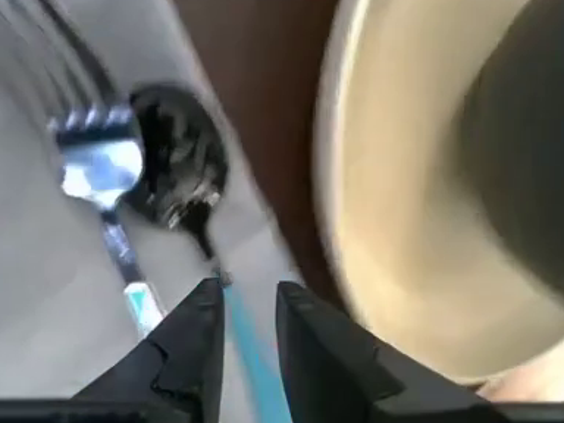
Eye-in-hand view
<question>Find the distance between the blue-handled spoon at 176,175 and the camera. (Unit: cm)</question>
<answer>Around 13.2 cm.</answer>
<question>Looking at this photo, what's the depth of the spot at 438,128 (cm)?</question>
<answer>It's roughly 20.6 cm from the lens.</answer>
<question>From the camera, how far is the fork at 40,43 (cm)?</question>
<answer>The camera is 11.0 cm from the fork at 40,43.</answer>
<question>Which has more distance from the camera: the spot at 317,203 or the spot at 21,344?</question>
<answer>Farther: the spot at 317,203</answer>
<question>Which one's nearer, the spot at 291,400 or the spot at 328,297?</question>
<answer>The spot at 291,400 is nearer.</answer>
